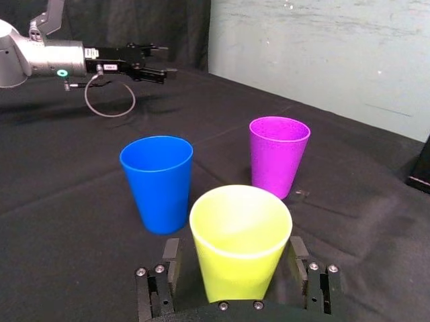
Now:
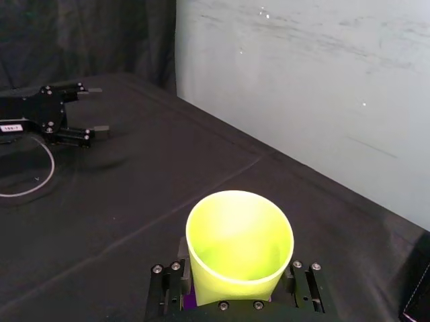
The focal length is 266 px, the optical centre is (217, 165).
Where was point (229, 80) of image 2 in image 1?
[256, 69]
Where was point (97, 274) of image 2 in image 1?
hidden
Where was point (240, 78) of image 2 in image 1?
[267, 65]
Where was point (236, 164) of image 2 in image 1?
[270, 110]
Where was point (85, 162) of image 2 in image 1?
[151, 109]
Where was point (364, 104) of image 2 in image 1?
[379, 72]
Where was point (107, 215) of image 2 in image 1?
[175, 133]
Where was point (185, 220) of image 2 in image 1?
[235, 136]
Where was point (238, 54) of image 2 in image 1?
[264, 43]
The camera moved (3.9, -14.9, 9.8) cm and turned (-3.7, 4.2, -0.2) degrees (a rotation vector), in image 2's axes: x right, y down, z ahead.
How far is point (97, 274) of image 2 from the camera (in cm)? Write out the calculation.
In image 1: hidden, so can't triangulate
Depth ≈ 27.6 cm
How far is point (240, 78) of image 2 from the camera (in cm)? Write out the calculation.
In image 1: (267, 65)
Lens distortion: small
Without the rotation = (267, 65) rotated by (3.7, -4.2, 0.2) degrees = (248, 46)
Disparity in y = 46 - 78 = -32 px
Pixels from centre = 46 - 165 = -119 px
Depth = (focal length · move down - pixels from centre · move ahead) / disparity = (266 · (-14.9) - (-119) · 9.8) / (-32) = (-3963.4 - (-1166.2)) / (-32) = -2797.2 / (-32) = 87.4 cm
